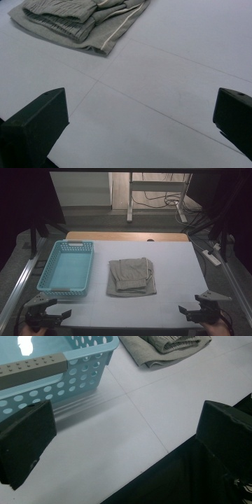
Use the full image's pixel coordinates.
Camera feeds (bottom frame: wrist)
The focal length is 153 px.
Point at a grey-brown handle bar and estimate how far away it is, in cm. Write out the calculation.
Position in the image: (15, 370)
Endpoints: (12, 363), (18, 384)
Span in pixels = √((18 - 12)² + (384 - 363)²) = 22 px
Physical span ≈ 1.6 cm
Depth = focal length × physical span / span in pixels = 153 × 1.6 / 22 = 11.1 cm
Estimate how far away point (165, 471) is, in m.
0.248
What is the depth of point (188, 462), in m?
0.269
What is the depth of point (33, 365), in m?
0.119
